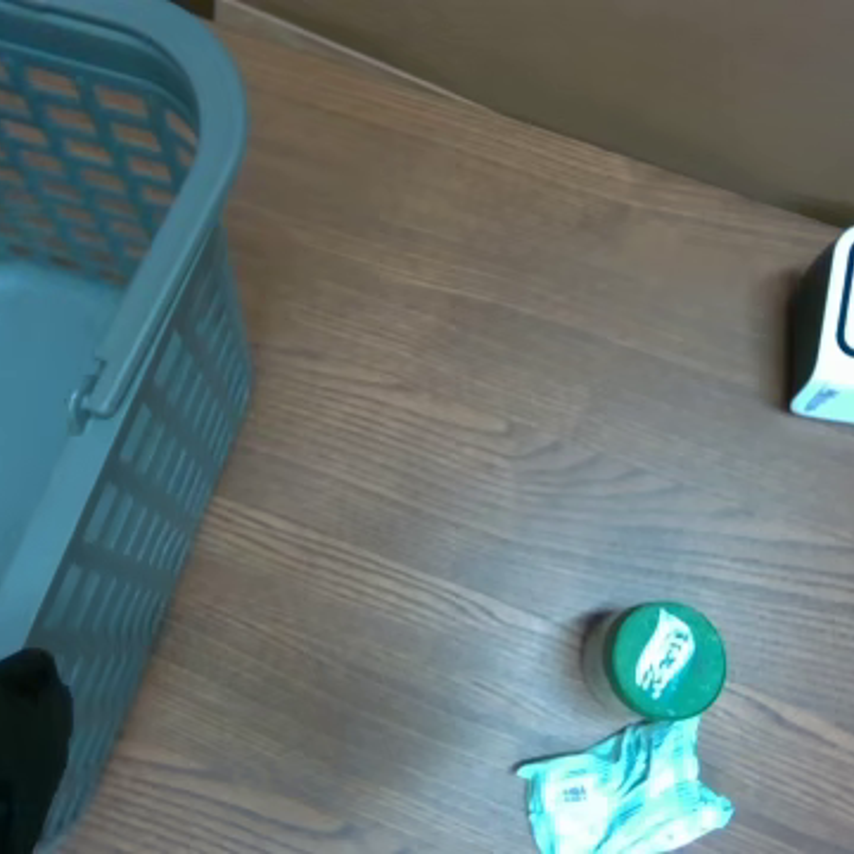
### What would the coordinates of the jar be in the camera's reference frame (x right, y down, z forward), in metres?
(0.110, 0.126, 0.435)

